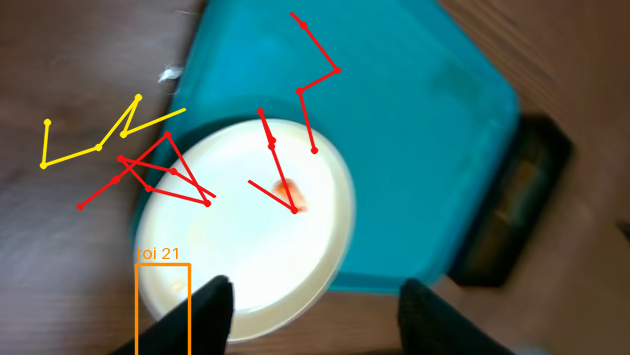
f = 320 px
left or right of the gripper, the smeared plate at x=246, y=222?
left

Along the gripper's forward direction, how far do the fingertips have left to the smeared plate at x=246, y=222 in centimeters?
15 cm

